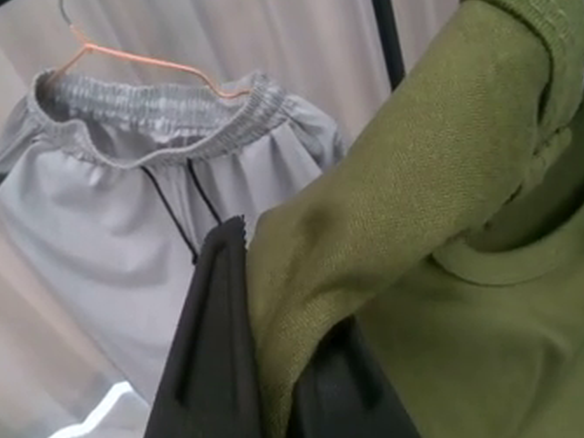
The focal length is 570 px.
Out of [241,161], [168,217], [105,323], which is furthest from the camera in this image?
[105,323]

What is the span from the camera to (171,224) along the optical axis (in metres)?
0.62

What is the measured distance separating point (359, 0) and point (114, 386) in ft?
4.07

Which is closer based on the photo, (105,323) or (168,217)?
(168,217)

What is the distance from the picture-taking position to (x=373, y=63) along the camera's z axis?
1.66m

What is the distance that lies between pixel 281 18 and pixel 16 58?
2.144 feet

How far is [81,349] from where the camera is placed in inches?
56.10

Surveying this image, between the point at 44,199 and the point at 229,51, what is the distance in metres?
0.87

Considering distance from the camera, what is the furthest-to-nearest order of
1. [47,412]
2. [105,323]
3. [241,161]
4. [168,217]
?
1. [47,412]
2. [105,323]
3. [168,217]
4. [241,161]

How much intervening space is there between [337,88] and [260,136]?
1167mm

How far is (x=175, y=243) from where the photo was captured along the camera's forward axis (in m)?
0.64

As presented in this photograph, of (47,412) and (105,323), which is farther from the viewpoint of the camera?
(47,412)

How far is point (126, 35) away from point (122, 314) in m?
0.71

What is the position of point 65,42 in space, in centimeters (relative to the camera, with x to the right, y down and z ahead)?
(-45.7, -35.7, 110.6)

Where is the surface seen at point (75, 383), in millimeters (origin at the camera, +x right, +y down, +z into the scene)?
(-590, 449, 1459)

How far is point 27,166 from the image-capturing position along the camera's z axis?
56.6 cm

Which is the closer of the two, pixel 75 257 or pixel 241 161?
pixel 241 161

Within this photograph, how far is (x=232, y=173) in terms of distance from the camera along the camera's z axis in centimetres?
54.4

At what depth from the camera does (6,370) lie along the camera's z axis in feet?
4.33

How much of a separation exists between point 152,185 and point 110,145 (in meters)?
0.06

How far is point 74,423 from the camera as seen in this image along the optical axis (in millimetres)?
1512

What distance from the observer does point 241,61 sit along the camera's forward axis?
139.7 cm

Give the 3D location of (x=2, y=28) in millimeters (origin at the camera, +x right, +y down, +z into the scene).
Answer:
(-549, -364, 1024)
